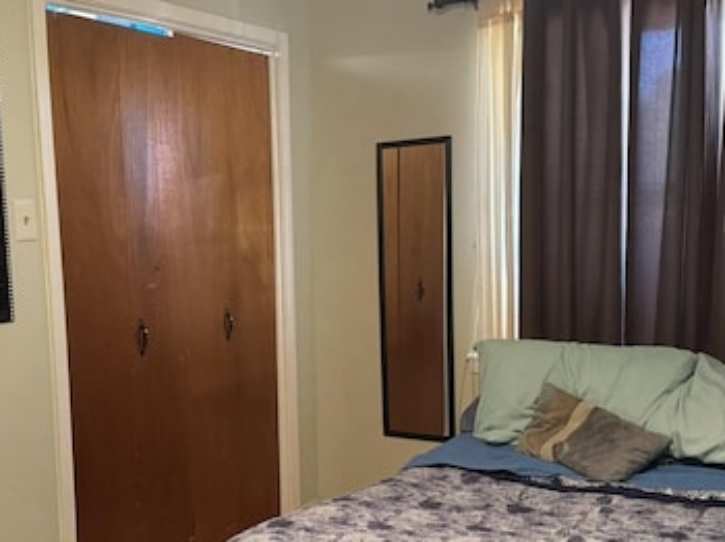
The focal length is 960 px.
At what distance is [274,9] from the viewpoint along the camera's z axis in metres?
3.82

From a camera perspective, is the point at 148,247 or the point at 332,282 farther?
the point at 332,282

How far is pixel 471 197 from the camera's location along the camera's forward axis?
3.66 metres

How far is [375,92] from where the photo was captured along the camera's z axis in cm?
386

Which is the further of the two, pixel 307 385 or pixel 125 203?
pixel 307 385

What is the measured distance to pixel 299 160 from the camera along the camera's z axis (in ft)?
13.0

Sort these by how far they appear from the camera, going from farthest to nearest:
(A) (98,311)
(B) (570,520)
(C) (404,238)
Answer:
(C) (404,238), (A) (98,311), (B) (570,520)

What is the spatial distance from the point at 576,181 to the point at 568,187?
33mm

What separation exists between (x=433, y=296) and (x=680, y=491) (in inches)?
58.3

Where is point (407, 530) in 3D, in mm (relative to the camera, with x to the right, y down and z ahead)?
(103, 598, 2165)

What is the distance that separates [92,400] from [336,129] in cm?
156

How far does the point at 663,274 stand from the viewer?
3.15 meters

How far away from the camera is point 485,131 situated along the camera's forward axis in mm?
3572

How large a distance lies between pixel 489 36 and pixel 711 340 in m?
1.33

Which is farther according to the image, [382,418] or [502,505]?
[382,418]

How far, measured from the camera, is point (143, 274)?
322 cm

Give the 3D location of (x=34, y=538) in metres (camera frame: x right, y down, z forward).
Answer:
(-1.00, 0.81, 2.80)

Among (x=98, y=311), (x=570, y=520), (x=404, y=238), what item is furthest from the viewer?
(x=404, y=238)

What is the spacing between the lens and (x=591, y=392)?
290 cm

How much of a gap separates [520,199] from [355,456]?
1.33m

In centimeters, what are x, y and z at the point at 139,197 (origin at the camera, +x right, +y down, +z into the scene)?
(-75, -25, 321)

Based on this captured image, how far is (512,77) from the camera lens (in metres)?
3.51

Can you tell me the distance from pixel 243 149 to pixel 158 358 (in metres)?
0.91
